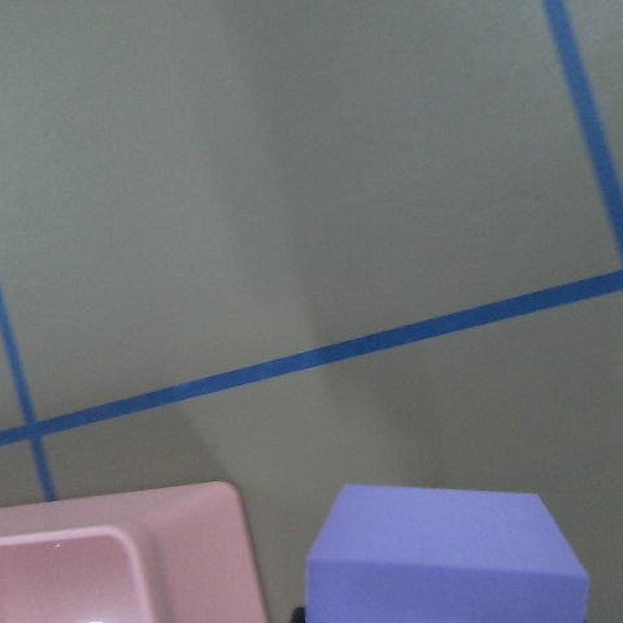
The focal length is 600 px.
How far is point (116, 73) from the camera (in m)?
0.38
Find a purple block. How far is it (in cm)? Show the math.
Position in the image: (443, 550)
Edge pixels: (309, 554), (574, 554)
Span in the image = 574 − 309 = 265 px
Real span ≈ 5.6 cm
Distance from the camera = focal length × real span ÷ span in the image = 600 × 5.6 ÷ 265 = 12.7 cm
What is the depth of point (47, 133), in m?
0.39
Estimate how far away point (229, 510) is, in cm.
34.3
